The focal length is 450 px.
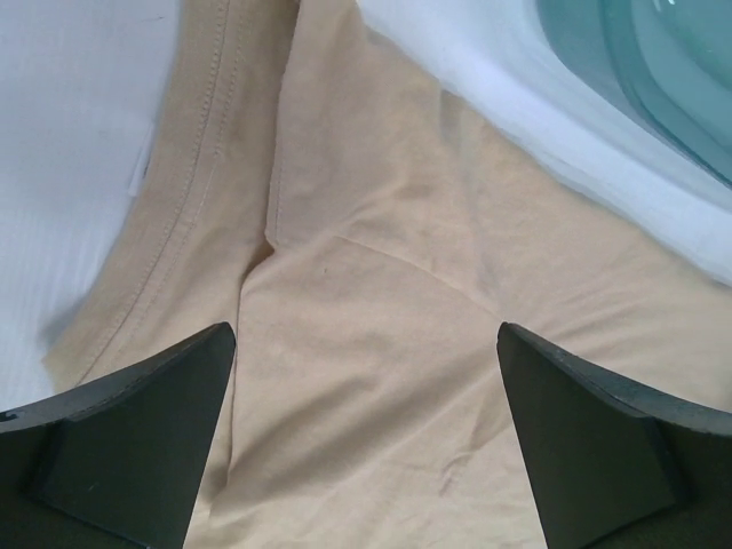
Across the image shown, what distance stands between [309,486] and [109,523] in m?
0.202

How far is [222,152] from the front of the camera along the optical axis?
0.181 m

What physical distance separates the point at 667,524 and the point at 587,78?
0.215 meters

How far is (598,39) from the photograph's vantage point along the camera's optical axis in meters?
0.209

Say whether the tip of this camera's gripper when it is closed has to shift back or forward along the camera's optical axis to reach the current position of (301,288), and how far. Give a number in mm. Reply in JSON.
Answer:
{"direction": "forward", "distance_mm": 66}

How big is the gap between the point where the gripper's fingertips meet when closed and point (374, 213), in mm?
81

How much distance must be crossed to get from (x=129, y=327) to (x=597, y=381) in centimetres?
18.4

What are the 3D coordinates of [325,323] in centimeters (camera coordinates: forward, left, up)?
(22.8, 1.9, -1.9)

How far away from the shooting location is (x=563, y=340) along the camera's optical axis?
28.5cm

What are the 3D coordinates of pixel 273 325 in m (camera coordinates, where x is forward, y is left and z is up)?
(0.219, 0.043, -0.020)

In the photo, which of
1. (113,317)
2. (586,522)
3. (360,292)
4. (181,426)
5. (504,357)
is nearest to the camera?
(586,522)

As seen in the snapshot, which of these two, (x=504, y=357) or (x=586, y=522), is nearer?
(x=586, y=522)

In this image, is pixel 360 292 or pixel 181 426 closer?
pixel 181 426

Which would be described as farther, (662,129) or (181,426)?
(662,129)

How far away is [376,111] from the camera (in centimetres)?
19.4

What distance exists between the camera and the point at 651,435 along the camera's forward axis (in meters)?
0.068

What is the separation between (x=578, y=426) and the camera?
0.093m

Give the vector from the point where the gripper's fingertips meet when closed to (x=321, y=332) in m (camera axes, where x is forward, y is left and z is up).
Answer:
(0.080, 0.019, -0.007)

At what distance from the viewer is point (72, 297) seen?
186 mm

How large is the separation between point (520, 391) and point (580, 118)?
16.8 centimetres

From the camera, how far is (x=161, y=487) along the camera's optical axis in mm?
101

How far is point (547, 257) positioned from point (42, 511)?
0.248 meters

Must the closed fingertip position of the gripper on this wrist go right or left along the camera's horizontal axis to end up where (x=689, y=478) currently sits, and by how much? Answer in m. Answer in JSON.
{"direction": "right", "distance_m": 0.046}

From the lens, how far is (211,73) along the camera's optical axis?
16.9cm

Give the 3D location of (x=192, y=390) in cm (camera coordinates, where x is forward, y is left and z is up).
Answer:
(11.7, 4.4, -2.7)

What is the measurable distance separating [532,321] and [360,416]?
117 mm

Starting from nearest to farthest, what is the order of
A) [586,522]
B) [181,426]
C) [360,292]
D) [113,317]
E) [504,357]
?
[586,522]
[181,426]
[504,357]
[113,317]
[360,292]
